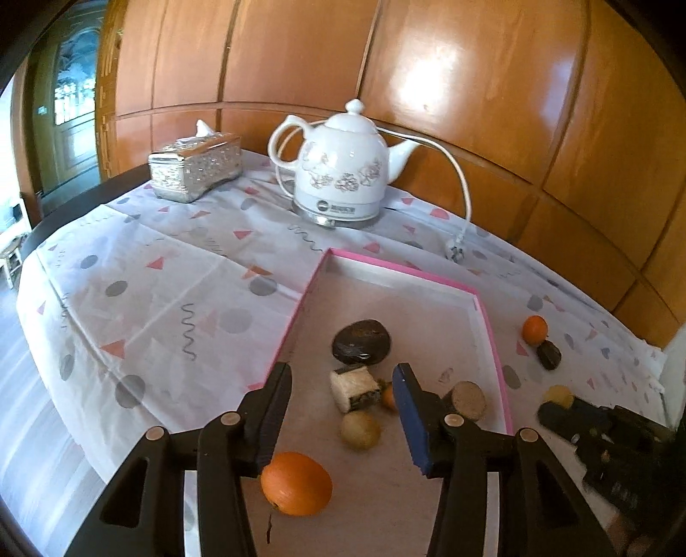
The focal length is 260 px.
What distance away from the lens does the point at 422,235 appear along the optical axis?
1.387ft

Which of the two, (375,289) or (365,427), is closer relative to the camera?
(365,427)

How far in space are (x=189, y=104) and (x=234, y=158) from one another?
14.18 inches

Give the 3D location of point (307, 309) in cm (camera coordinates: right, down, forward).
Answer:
(-3.0, 1.0, 23.8)

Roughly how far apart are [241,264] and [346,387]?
0.19 meters

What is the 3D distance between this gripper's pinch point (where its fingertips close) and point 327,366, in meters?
0.08

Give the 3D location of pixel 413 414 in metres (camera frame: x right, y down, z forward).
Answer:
(0.026, 0.041, 0.085)

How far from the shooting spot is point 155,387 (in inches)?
6.29

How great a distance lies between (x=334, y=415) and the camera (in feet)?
0.58

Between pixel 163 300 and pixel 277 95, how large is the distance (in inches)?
19.99

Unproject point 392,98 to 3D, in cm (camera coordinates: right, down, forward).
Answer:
(9.7, -37.5, 38.3)

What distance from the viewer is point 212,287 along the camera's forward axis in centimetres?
25.3

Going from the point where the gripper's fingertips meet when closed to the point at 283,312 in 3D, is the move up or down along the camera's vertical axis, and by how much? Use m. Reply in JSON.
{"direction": "up", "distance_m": 0.022}

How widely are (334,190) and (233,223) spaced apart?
15.6 centimetres

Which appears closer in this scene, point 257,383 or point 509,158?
point 257,383

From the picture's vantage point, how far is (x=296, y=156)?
53.5cm

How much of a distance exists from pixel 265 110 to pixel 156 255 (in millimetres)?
440

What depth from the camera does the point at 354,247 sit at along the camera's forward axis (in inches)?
13.45

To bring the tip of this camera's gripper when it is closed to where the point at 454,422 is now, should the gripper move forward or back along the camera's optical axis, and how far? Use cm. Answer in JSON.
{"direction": "back", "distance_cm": 5.7}

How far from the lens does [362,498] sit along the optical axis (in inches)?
5.32

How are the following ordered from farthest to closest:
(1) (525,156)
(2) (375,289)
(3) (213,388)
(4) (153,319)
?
1. (1) (525,156)
2. (2) (375,289)
3. (4) (153,319)
4. (3) (213,388)

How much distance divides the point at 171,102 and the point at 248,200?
59.0 cm

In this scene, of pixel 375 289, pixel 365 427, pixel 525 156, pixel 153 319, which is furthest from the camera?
pixel 525 156

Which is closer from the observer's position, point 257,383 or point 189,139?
point 257,383

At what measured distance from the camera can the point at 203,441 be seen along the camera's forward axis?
6.1 centimetres

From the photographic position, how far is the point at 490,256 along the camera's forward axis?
42.9 centimetres

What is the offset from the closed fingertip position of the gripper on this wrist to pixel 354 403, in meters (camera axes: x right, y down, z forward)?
(0.010, 0.034, 0.033)
